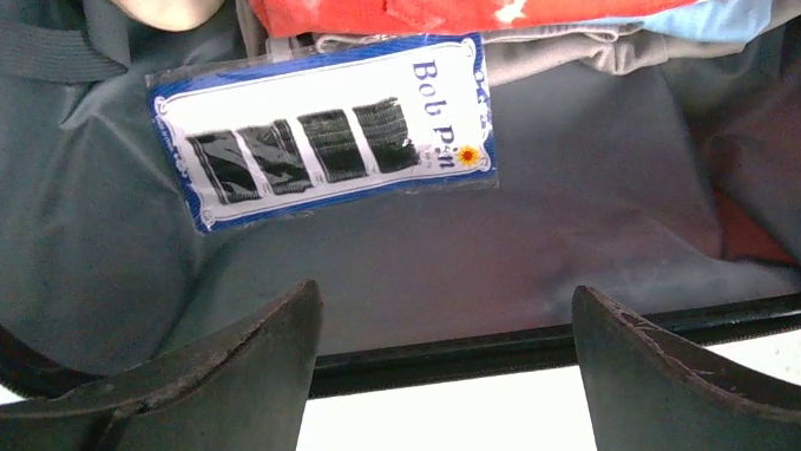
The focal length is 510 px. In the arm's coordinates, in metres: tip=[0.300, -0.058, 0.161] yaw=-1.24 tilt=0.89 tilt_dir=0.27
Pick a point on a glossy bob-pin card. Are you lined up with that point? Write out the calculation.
Glossy bob-pin card: at (326, 130)
Going straight down, the gripper lands at: (430, 278)
Offset right in the picture ≈ -0.052 m
Offset up in the picture ≈ 0.074 m
Picture right, in the arm's axes = (cos(yaw), sin(yaw)) = (cos(-1.24), sin(-1.24)) = (0.325, -0.946)
Picture up, in the arm's axes = (-sin(yaw), cos(yaw)) = (0.946, 0.325)
Move = offset right * picture right + offset up * picture up = -0.052 * (0.325, -0.946) + 0.074 * (0.946, 0.325) = (0.053, 0.073) m
Target = tip + move = (0.300, -0.058) + (0.053, 0.073) = (0.353, 0.015) m
Distance to move = sqrt(0.053^2 + 0.073^2) = 0.090 m
Lined up (within 0.02 m)? 0.090 >= 0.02, so no
